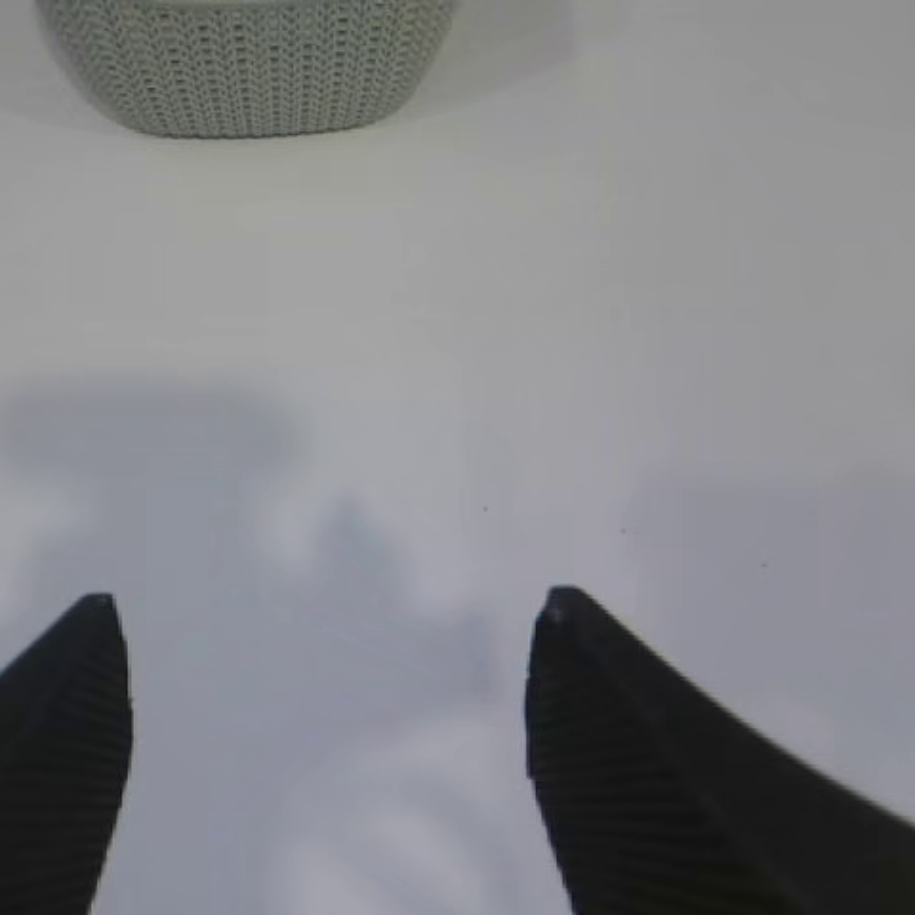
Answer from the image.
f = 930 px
fingertips to the basket at (256, 67) ... 9.1 inches
